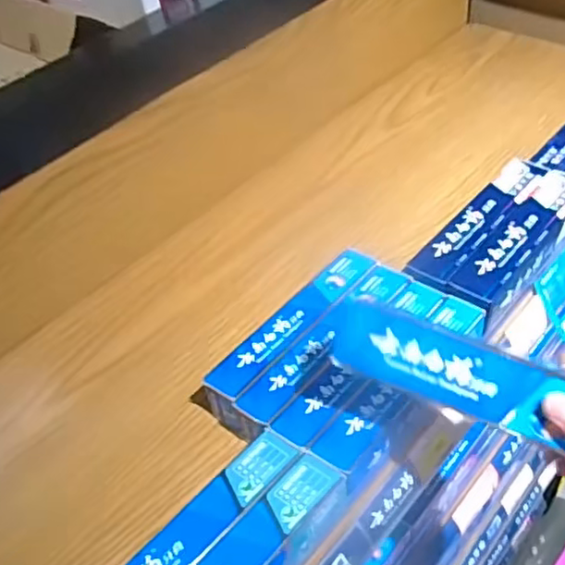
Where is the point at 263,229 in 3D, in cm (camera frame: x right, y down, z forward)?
(-1.8, -4.9, 68.4)

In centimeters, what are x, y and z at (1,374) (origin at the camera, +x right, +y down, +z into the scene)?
(-25.2, 8.7, 59.2)

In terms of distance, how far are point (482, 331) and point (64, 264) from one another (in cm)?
38.6

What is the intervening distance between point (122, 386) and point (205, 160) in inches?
10.31

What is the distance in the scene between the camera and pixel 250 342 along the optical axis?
1.689 feet

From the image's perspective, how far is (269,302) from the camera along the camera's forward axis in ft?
2.01

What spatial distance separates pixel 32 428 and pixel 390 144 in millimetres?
512

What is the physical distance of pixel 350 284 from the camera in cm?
55.2

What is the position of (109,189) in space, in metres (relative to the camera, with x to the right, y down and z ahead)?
(-0.159, -0.081, 0.642)

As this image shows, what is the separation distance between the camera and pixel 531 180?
623 millimetres

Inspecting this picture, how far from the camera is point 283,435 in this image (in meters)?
0.44

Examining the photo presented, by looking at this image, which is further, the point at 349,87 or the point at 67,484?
the point at 349,87

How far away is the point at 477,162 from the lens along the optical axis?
0.74 meters

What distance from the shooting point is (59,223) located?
2.020 feet

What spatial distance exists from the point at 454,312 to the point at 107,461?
12.07 inches

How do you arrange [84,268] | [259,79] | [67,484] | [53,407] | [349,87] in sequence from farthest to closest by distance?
[349,87]
[259,79]
[84,268]
[53,407]
[67,484]

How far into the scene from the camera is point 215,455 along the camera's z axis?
0.49m

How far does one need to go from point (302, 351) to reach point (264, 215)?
0.24m

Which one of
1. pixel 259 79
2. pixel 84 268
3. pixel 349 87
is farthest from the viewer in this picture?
pixel 349 87

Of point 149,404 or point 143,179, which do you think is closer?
point 149,404

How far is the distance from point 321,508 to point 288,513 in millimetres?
24

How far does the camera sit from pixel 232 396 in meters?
0.48

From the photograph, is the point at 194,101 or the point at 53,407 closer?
the point at 53,407
